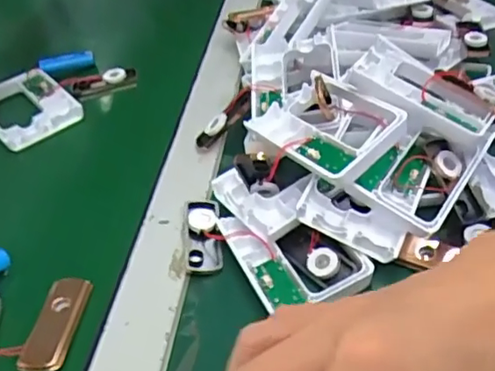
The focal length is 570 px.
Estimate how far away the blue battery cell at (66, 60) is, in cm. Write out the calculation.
Edges: (38, 66), (94, 58)
Physical size ≈ 5.6 cm
Size in pixels = √((94 - 38)² + (66 - 58)²) = 57 px
Depth = focal length · physical size / size in pixels = 570 · 5.6 / 57 = 56.0 cm
